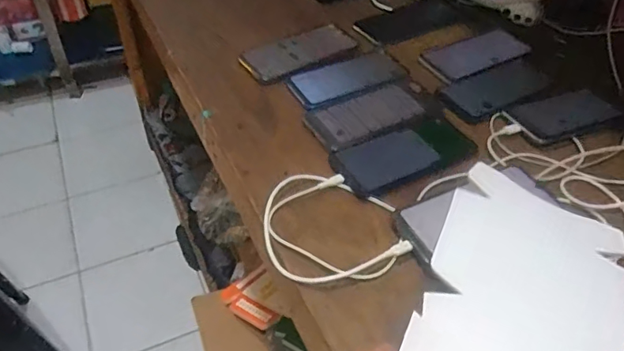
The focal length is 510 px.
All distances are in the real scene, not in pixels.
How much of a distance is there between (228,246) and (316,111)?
63.7 centimetres

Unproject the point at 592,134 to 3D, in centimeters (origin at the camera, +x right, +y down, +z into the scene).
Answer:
(33.3, -4.8, 60.2)

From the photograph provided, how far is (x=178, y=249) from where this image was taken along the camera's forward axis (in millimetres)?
1414

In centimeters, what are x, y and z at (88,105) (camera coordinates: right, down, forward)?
(-79.5, -24.8, 179.6)

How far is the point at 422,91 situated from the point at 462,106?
5.6 cm

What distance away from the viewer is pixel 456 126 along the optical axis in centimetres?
60.9

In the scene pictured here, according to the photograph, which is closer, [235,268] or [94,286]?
[235,268]

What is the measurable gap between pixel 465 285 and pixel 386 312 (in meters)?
0.072

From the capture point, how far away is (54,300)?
132.8cm

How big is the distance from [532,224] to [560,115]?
0.196m

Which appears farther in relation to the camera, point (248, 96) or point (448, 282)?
point (248, 96)

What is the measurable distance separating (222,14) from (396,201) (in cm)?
41.1

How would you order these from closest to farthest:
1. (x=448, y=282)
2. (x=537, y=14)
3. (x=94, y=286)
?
(x=448, y=282)
(x=537, y=14)
(x=94, y=286)

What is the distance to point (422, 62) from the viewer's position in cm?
70.8

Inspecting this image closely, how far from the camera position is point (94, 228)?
142.0cm

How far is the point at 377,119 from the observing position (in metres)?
0.617

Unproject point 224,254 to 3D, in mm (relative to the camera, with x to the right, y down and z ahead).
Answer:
(-204, 184, 1184)

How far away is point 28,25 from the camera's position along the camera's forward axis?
1659mm

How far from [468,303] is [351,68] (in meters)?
0.375

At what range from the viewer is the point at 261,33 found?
2.404 feet

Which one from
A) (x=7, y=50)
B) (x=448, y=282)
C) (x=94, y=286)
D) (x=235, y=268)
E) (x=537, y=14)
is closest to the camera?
(x=448, y=282)

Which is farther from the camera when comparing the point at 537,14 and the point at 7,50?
the point at 7,50

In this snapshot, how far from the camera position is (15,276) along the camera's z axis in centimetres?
155.1
